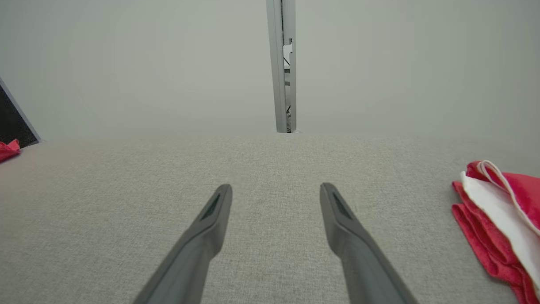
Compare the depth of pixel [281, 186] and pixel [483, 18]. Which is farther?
Pixel [483, 18].

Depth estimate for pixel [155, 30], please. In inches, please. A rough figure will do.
25 inches.

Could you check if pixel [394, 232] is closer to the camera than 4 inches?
No.

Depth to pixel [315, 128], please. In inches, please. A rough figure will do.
28 inches.

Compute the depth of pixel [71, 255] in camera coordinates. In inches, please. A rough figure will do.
8 inches.

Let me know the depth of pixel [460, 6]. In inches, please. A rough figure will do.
20 inches.

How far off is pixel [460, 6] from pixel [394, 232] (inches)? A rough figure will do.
24 inches.

